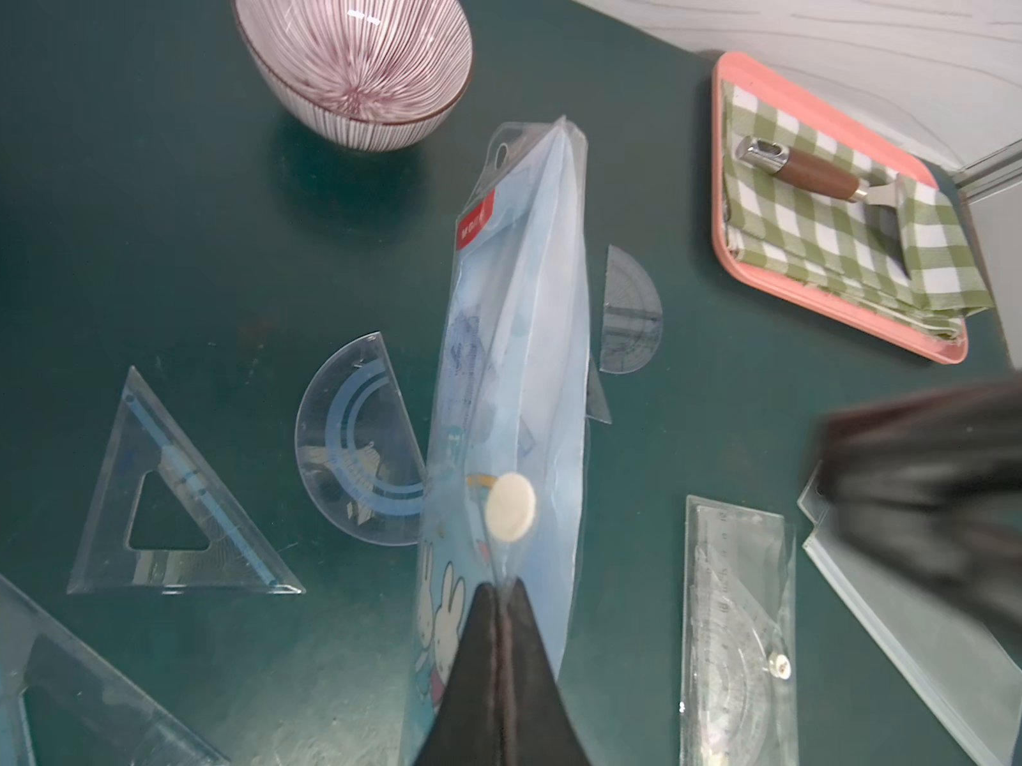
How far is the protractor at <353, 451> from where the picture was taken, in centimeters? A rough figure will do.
Approximately 22 centimeters
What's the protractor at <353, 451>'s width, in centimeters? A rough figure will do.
Approximately 6 centimeters
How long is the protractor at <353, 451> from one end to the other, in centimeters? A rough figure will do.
Approximately 9 centimeters
